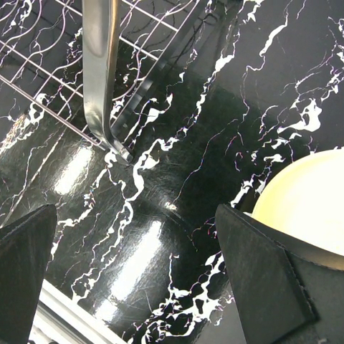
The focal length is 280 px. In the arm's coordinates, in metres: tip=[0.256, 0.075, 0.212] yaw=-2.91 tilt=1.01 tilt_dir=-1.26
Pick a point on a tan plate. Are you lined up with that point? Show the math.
Tan plate: at (321, 208)
Going straight down, the gripper lands at: (158, 212)
Error right in the picture ≈ 0.183 m
Error up in the picture ≈ 0.002 m
Picture right, in the arm's axes = (cos(yaw), sin(yaw)) = (cos(-2.91), sin(-2.91)) = (-0.973, -0.230)
Picture up, in the arm's axes = (-sin(yaw), cos(yaw)) = (0.230, -0.973)
Move = error right × picture right + error up × picture up = 0.183 × (-0.973, -0.230) + 0.002 × (0.230, -0.973) = (-0.178, -0.044) m
Goal = tip + move = (0.256, 0.075) + (-0.178, -0.044) = (0.078, 0.031) m
Length of the move = √((-0.178)² + (-0.044)²) = 0.183 m
Lined up (within 0.02 m)? 0.183 ≥ 0.02, so no
